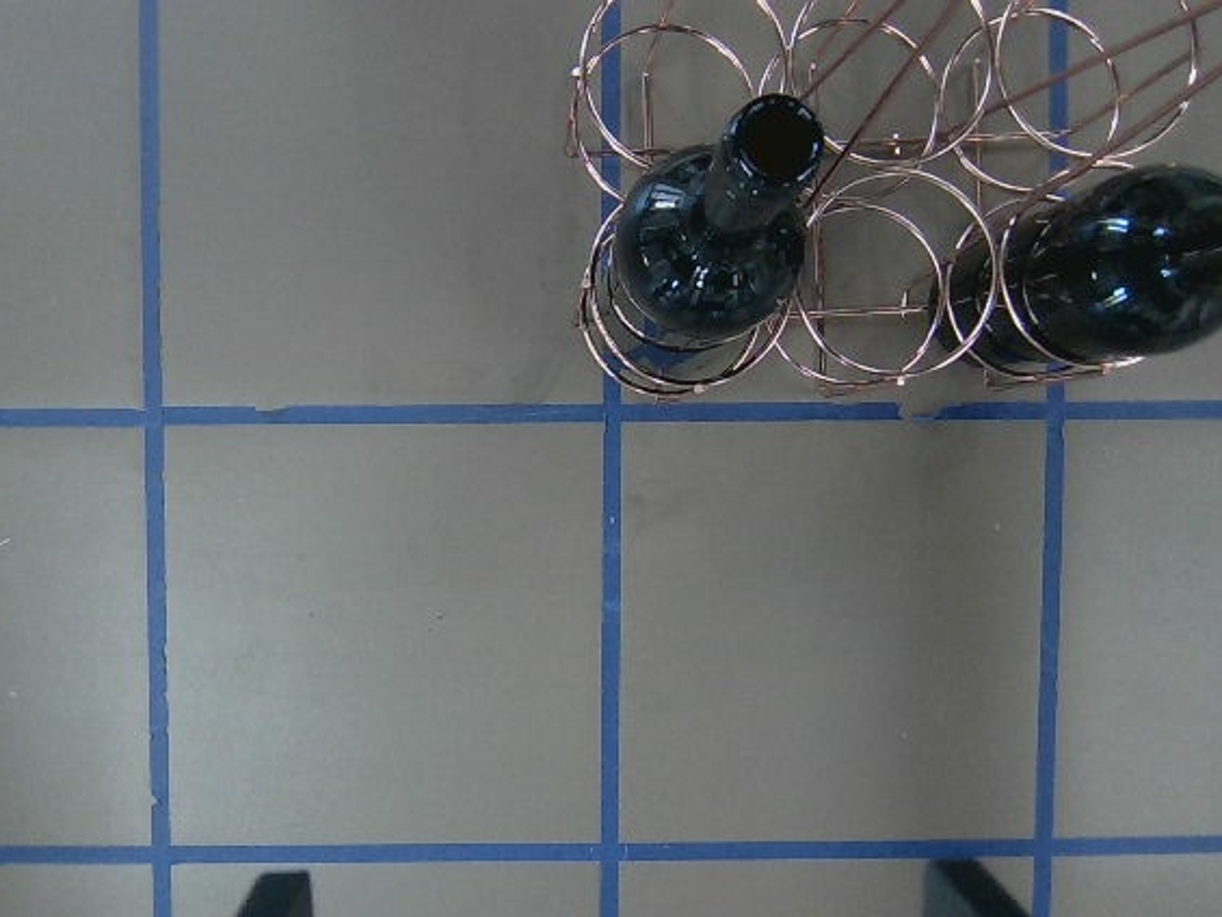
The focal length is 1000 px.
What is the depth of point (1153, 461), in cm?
53.8
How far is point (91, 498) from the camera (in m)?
0.535
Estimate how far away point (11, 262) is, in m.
0.527
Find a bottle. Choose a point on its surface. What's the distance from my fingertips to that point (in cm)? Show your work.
Where the fingertips would meet: pixel (612, 888), depth: about 16.0 cm
Bottle: pixel (712, 228), depth: about 33.9 cm
Ahead = object depth - fingertip depth = 33.9 - 16.0 = 17.9 cm
Right of the fingertips: about 4.6 cm
Down from the fingertips: about -15.7 cm
Distance = sqrt(ahead^2 + right^2 + down^2) = sqrt(17.9^2 + 4.6^2 + (-15.7)^2) = 24.2 cm
